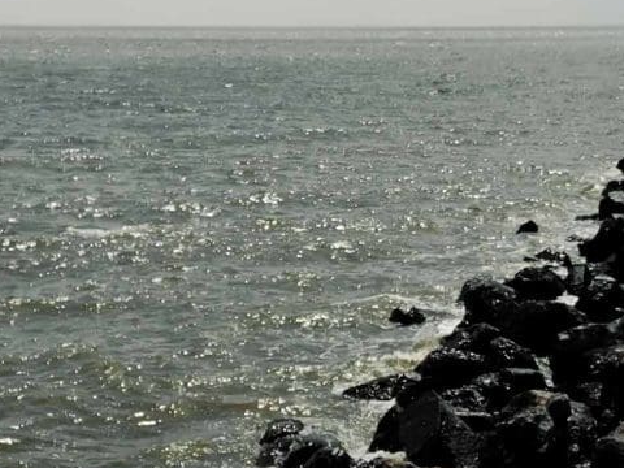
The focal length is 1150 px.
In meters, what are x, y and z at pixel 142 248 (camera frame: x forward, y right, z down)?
(18.56, -2.71, 0.24)

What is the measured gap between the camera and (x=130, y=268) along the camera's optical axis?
1706cm

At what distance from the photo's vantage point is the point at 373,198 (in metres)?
23.7

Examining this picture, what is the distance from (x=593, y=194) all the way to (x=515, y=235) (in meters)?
5.42

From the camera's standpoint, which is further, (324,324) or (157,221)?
(157,221)

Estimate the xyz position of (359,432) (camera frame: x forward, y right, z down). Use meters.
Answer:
(10.28, 0.43, 1.77)

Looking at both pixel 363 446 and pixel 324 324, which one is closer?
pixel 363 446

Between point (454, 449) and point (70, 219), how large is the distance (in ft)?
45.4

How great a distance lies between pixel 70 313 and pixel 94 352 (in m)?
1.82

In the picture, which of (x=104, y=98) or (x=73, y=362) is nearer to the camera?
(x=73, y=362)

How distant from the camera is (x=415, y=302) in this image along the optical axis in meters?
15.0

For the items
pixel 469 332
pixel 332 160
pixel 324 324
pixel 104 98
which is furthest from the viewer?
pixel 104 98

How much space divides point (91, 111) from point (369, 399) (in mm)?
38060

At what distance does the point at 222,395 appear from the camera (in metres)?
11.4

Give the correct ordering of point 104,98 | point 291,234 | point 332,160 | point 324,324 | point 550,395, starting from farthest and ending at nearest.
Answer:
point 104,98 > point 332,160 > point 291,234 > point 324,324 > point 550,395

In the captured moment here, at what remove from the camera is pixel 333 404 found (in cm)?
1109

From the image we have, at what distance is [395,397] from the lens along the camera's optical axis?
36.3 feet

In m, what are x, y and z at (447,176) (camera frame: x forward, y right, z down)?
(27.01, 3.22, -1.37)

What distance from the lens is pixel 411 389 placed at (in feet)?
35.3

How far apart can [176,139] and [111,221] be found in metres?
15.0

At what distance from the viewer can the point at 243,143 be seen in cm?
3474

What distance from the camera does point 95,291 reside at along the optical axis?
15588mm

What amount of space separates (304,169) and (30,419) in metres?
18.0
